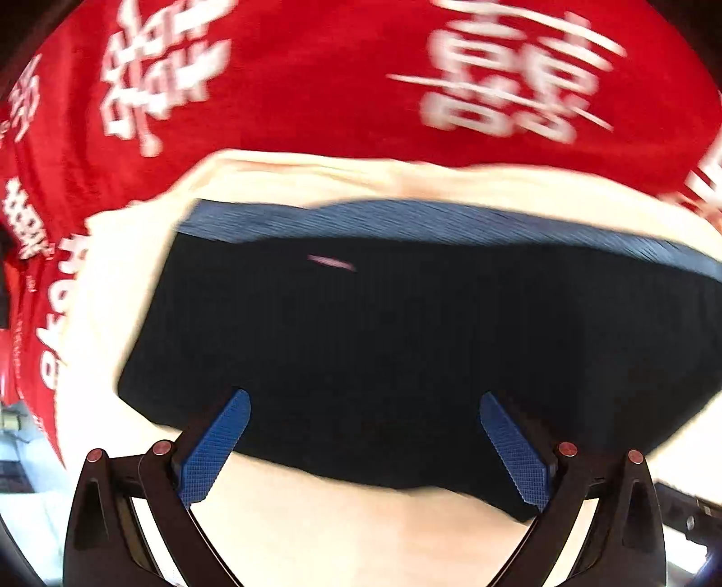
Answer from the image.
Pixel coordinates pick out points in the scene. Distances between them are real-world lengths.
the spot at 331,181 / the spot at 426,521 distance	315 millimeters
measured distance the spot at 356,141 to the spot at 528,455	280 millimeters
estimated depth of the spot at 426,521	159 millimeters
